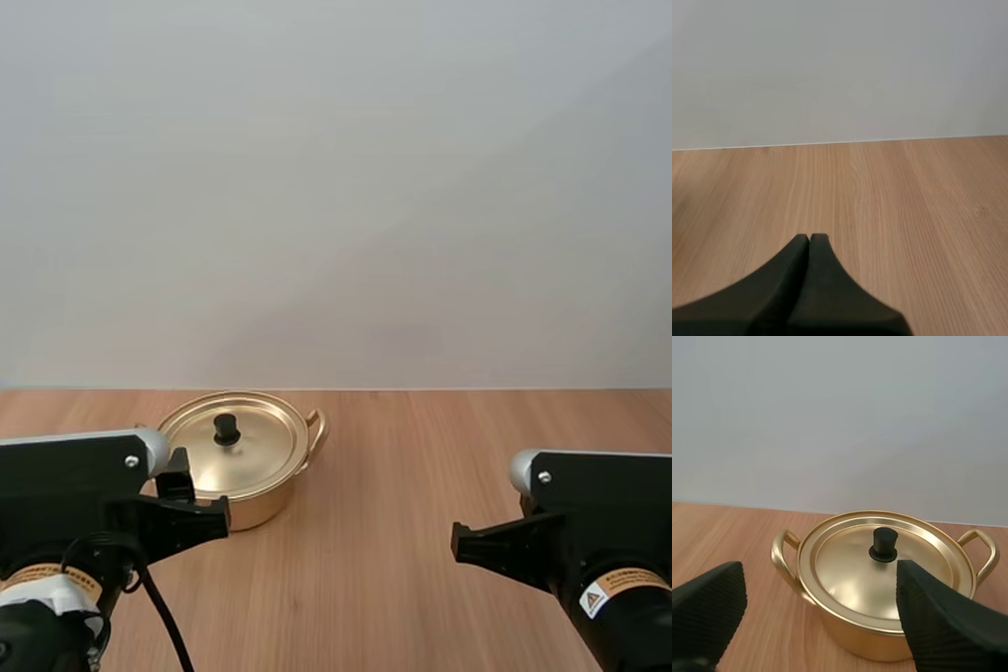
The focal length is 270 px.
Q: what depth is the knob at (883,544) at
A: It's about 24.1 centimetres away.
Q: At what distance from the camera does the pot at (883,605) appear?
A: Somewhere near 20.6 centimetres.
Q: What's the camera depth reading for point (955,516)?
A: Close to 44.1 centimetres.
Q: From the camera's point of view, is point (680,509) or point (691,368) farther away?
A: I'd go with point (680,509).
